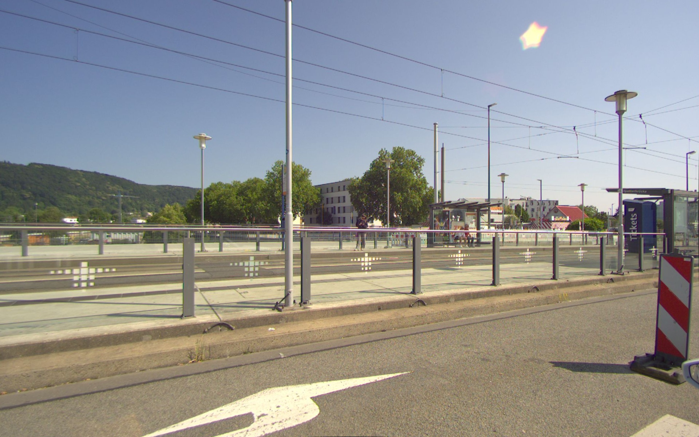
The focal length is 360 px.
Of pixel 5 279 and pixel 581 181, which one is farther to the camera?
pixel 581 181

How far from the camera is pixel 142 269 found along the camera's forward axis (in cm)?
923

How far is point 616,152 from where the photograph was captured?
9256mm

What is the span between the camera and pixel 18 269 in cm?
887

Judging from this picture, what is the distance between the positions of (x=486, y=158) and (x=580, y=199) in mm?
8381

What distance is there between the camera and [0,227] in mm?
3396

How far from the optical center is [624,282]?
27.9ft

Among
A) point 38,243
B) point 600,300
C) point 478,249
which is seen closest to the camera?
point 600,300

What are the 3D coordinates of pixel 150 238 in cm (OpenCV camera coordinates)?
(-1318, 110, 2338)

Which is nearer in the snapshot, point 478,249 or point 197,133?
point 197,133

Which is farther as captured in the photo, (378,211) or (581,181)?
(378,211)

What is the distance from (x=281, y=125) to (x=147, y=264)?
7.72 m

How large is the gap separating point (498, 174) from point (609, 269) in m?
14.7

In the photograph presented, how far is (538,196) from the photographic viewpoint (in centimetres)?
5421

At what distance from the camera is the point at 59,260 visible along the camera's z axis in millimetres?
10054

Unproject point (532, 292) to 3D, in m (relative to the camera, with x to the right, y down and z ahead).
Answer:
(3.43, 1.30, 6.83)

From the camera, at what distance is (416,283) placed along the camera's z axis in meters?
6.00

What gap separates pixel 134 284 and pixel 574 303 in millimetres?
8526

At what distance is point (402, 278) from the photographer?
23.3 ft

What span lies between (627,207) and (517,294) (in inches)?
250

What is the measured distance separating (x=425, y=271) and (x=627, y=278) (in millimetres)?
5239

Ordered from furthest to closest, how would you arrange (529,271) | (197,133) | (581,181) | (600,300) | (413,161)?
1. (413,161)
2. (581,181)
3. (197,133)
4. (529,271)
5. (600,300)

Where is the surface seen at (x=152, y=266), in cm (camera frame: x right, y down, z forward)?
(-544, 119, 977)
